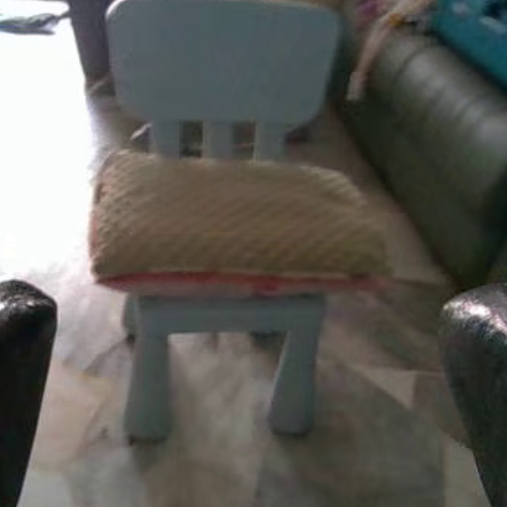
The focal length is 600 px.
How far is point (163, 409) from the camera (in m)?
1.037
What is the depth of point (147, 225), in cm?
85.1
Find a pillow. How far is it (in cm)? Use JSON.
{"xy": [181, 225], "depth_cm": 85.7}
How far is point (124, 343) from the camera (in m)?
1.241
